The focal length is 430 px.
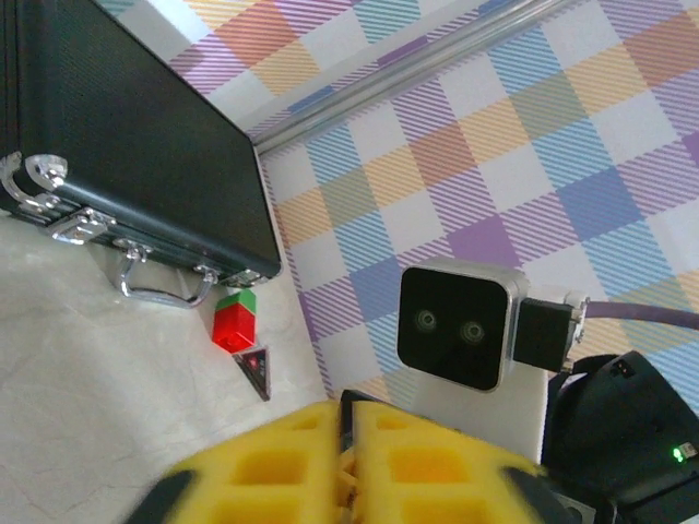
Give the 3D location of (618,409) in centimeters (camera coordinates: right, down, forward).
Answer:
(12.4, 6.6, 19.1)

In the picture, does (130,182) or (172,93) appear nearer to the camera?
(130,182)

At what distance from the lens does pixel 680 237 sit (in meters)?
0.589

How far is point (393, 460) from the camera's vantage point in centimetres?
6.9

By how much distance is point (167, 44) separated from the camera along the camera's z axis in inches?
21.92

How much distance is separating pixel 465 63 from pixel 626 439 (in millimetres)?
691

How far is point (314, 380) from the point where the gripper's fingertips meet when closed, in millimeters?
557

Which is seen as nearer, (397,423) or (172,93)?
(397,423)

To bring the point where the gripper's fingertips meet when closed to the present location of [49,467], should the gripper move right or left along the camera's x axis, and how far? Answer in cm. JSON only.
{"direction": "left", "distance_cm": 17.4}

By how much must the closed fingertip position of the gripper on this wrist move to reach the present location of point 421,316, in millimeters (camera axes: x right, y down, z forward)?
(29, -15, 70)

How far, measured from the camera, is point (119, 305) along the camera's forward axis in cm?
34.6

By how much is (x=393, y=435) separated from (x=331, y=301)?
674 mm

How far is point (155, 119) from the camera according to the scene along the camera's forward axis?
0.373m

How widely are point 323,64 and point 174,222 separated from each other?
0.461 meters

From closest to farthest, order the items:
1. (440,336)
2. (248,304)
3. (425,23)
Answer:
(440,336)
(248,304)
(425,23)

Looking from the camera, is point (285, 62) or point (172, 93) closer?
point (172, 93)

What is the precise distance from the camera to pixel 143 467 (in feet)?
1.014

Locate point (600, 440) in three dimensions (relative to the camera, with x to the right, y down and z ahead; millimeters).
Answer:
(115, 79, 190)

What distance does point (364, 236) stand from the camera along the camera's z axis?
74.5 centimetres

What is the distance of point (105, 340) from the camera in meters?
0.321

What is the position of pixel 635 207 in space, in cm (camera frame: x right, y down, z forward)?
(42.2, -8.0, 61.4)

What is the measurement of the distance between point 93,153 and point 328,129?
55.6 centimetres

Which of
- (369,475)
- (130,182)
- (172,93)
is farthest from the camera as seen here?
(172,93)

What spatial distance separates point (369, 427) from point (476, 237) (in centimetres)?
64.4

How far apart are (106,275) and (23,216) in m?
0.081

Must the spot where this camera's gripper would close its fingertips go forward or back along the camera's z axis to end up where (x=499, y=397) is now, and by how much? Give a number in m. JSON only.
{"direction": "forward", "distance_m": 0.066}

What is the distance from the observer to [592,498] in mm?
142
